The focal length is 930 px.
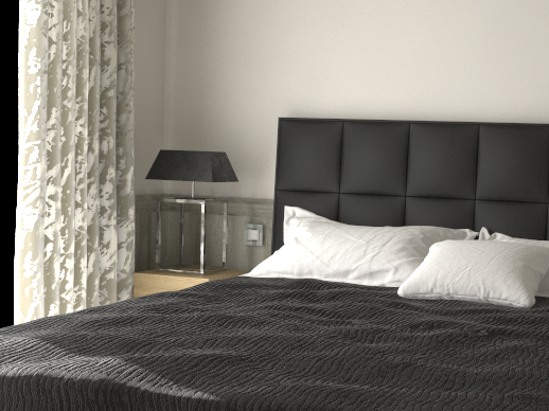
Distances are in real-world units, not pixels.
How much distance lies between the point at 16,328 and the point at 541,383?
1808 millimetres

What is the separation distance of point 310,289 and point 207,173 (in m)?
1.16

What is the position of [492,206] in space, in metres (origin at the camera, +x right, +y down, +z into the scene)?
(1.16, 0.00, 4.87)

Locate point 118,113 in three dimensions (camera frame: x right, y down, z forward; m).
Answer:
(-0.84, -0.50, 5.31)

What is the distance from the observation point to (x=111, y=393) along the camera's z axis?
2.59 metres

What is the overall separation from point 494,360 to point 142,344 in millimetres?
1133

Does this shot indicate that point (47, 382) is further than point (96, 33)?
No

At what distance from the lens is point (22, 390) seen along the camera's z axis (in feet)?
8.87

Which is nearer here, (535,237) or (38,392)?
(38,392)

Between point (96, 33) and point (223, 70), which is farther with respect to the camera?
point (223, 70)

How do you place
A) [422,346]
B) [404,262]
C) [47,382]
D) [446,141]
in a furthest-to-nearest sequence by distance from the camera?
[446,141], [404,262], [422,346], [47,382]

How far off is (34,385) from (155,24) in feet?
11.4

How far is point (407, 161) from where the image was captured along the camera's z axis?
510 cm

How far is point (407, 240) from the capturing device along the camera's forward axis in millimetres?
4667

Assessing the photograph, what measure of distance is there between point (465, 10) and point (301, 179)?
4.37 feet

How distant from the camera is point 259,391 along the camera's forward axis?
97.6 inches

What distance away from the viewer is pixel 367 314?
368cm

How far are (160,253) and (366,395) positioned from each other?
12.0 feet

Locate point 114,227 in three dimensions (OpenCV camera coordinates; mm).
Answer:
(-851, 120, 5246)

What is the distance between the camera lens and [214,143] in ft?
18.9

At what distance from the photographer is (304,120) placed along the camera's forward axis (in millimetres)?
5389

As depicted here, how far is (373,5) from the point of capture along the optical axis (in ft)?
17.3

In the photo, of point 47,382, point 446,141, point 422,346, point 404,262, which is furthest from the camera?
point 446,141
